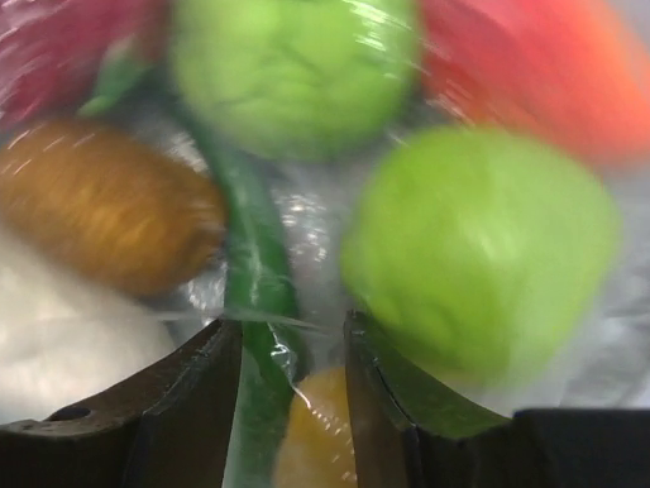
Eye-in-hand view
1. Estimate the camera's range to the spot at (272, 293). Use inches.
6.7 inches.
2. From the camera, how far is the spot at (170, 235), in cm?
16.1 centimetres.
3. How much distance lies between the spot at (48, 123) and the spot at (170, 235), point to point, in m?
0.056 metres.
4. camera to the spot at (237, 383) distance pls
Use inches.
5.4 inches.
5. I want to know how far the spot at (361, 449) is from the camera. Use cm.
10.2 centimetres.
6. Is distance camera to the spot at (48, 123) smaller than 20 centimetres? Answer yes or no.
Yes.
